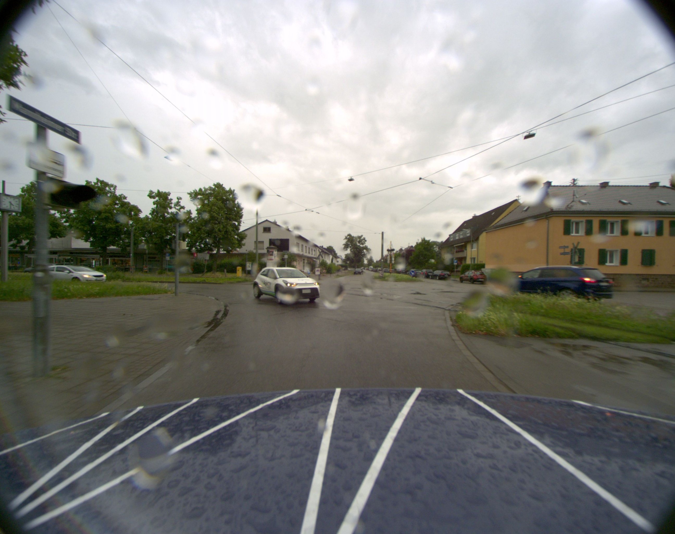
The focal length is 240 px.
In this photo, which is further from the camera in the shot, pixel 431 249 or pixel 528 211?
pixel 431 249

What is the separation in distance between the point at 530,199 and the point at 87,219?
184ft

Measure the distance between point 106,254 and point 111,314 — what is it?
3707cm

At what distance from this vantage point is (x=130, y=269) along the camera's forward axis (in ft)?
109

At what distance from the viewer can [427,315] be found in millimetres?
7984

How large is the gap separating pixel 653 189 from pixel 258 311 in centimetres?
4228

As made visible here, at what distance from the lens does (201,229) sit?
100 ft

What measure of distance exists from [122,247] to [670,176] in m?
89.2

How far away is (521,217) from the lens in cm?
2636

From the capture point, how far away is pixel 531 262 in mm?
24345

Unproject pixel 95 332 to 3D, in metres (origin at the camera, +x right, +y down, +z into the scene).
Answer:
(-6.11, 1.57, 5.94)

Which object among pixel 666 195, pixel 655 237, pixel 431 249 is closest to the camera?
pixel 655 237

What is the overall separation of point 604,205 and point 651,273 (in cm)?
727

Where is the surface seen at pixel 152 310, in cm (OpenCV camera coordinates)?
(-699, 152, 888)

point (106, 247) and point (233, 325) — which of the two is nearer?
point (233, 325)

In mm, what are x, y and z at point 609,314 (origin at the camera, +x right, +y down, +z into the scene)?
(7919, 1310, 6941)

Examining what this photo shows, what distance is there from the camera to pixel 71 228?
3241cm

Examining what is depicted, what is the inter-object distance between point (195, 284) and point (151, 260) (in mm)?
32554

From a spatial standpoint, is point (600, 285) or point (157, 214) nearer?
point (600, 285)

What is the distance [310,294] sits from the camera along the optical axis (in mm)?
9656

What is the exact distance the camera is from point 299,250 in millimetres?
43974

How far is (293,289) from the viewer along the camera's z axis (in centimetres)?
975

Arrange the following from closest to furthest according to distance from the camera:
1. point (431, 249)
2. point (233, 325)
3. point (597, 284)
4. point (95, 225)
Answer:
point (233, 325) → point (597, 284) → point (95, 225) → point (431, 249)
